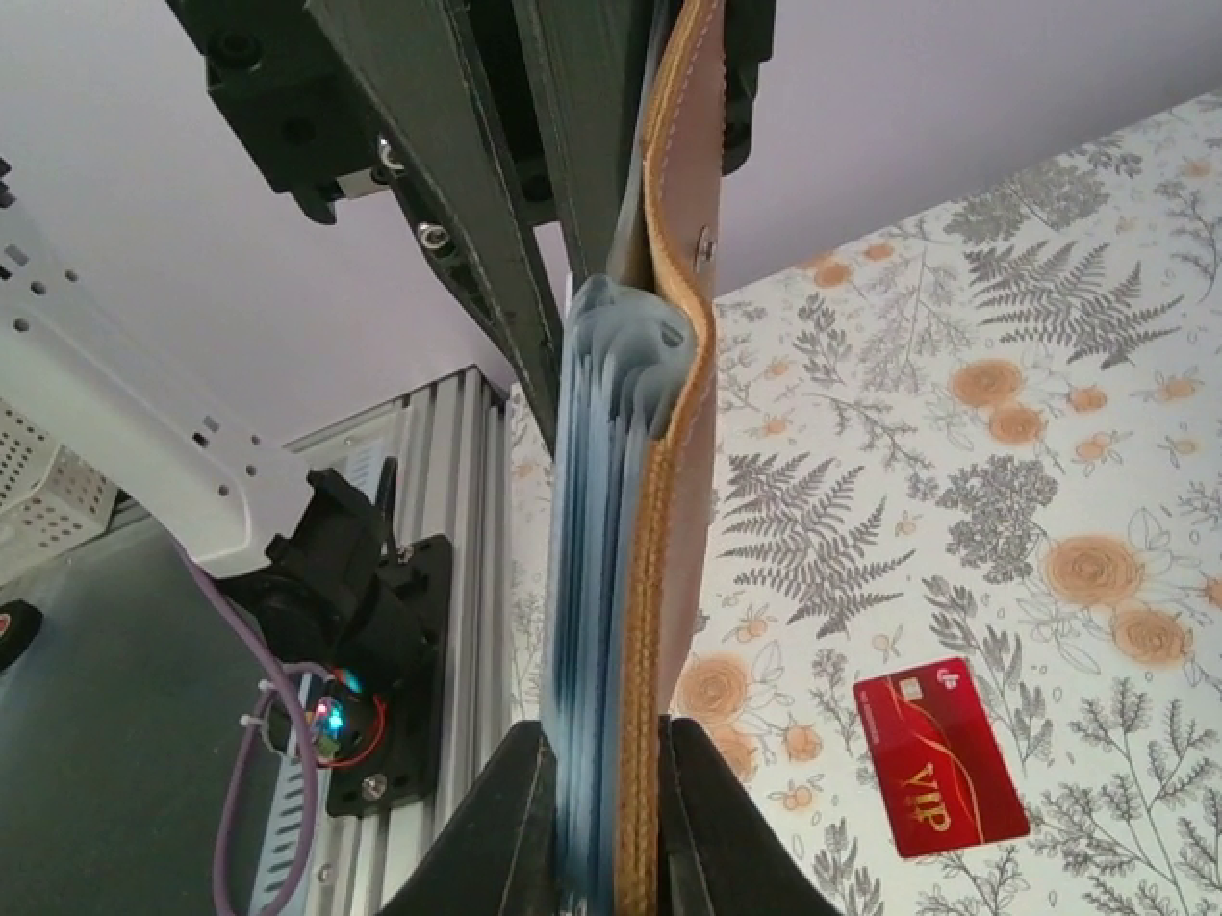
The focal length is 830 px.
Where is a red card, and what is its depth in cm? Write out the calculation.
Pixel: (934, 749)
Edge pixels: (916, 668), (965, 846)
Size in the image = sqrt((965 - 916)**2 + (846 - 668)**2) = 185 px
Actual size ~ 8.2 cm
Depth = focal length * actual size / size in the image = 830 * 8.2 / 185 = 36.8 cm
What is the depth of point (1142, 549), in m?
0.392
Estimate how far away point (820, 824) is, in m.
0.371
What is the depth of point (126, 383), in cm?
37.2
